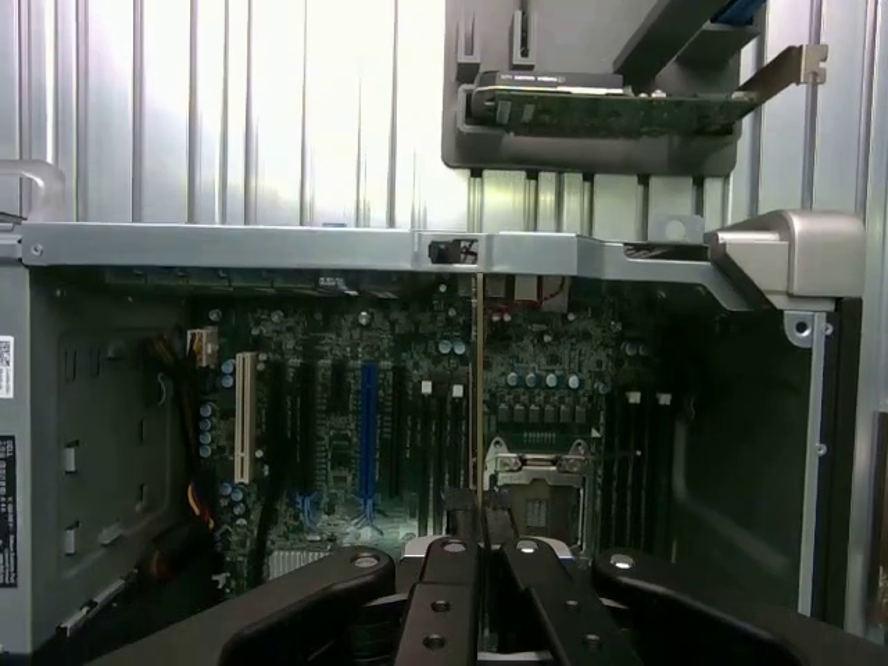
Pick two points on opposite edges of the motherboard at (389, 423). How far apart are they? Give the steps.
Actual size ~ 31.8 cm
Opposite edges: (200, 445), (667, 391)
Size in pixels = sqrt((667 - 200)**2 + (445 - 391)**2) = 470 px
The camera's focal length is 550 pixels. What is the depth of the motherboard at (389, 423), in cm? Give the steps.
Distance = focal length * actual size / size in pixels = 550 * 31.8 / 470 = 37.2 cm
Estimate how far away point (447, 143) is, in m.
0.378
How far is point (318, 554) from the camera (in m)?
0.369
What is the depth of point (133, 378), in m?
0.301
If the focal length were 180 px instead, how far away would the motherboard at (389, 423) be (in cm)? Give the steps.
Distance = focal length * actual size / size in pixels = 180 * 31.8 / 470 = 12.2 cm
